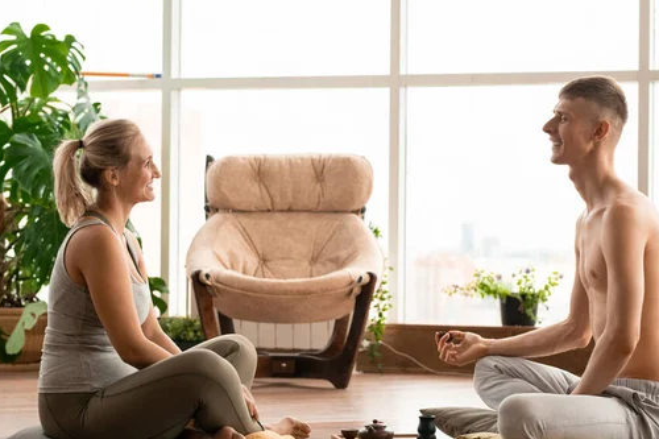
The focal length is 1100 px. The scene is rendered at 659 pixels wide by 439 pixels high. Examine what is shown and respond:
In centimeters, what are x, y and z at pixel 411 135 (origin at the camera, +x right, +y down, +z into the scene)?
(47, -48, 623)

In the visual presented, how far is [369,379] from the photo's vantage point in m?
5.43

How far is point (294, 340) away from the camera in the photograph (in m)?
5.72

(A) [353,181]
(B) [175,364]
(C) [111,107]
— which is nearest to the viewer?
(B) [175,364]

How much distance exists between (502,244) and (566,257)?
350 mm

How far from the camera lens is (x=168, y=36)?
636cm

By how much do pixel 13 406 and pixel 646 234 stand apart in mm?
2570

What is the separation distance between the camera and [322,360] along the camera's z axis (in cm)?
507

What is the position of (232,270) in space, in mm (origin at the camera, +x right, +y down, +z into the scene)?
(-459, 243, 5188)

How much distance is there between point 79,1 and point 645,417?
4.67m

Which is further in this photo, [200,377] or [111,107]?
[111,107]

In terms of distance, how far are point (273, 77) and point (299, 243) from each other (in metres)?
1.20

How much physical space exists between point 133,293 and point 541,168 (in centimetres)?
357

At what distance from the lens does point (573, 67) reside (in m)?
6.01

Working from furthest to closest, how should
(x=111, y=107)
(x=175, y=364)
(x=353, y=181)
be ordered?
1. (x=111, y=107)
2. (x=353, y=181)
3. (x=175, y=364)

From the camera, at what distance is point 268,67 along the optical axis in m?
6.35

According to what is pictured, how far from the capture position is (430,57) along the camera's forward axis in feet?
20.3

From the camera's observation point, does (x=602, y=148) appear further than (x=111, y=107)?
No

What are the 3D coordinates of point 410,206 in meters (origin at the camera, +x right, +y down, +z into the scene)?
(0.46, -0.07, 6.23)

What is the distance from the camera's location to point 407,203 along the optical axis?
20.4 ft

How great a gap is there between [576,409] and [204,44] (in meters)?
4.12

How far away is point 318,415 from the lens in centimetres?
404

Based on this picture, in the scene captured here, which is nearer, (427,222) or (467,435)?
(467,435)
